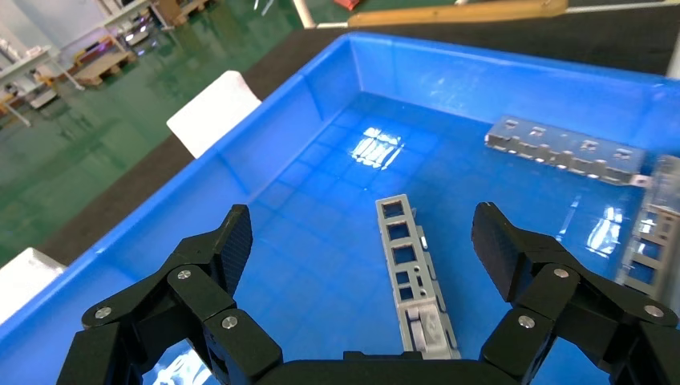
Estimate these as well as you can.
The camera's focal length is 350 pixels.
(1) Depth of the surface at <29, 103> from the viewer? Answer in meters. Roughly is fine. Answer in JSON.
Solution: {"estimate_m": 3.68}
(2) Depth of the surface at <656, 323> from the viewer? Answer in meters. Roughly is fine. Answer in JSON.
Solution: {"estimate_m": 0.09}
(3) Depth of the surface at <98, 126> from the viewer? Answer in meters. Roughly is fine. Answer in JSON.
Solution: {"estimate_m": 3.08}
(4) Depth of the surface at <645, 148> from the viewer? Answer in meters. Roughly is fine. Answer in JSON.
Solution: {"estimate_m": 0.26}
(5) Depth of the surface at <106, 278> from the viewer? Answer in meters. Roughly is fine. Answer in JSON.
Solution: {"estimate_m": 0.25}
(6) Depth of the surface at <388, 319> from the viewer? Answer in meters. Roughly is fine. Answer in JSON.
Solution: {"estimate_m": 0.24}
